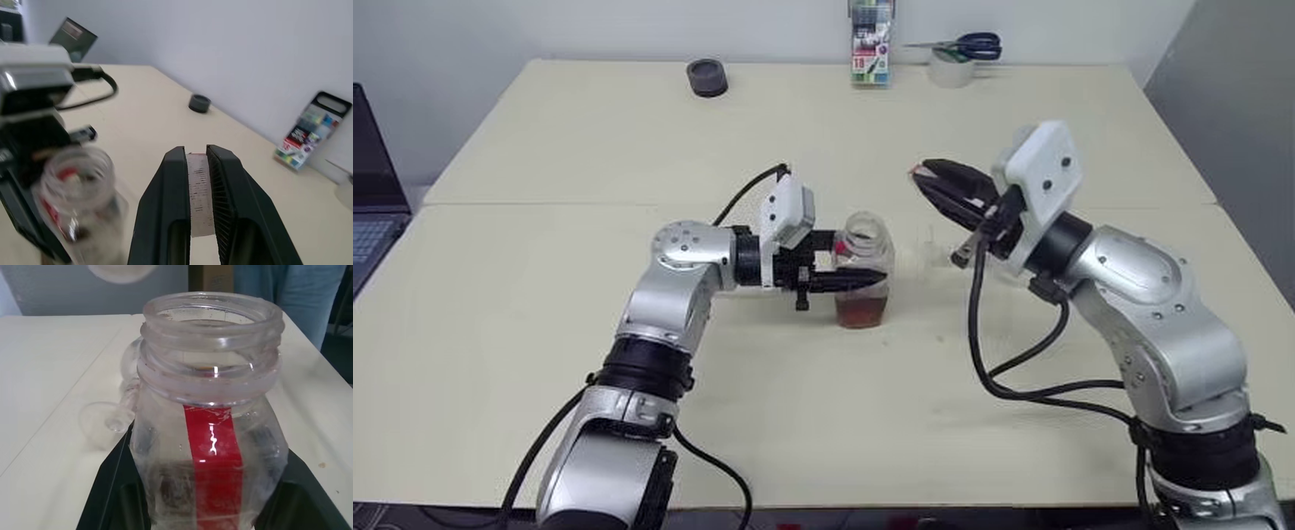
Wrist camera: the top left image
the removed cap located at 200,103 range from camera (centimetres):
66
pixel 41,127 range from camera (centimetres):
16
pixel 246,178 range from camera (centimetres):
7
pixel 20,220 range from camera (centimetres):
14
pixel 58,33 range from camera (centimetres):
108
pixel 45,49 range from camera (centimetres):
14
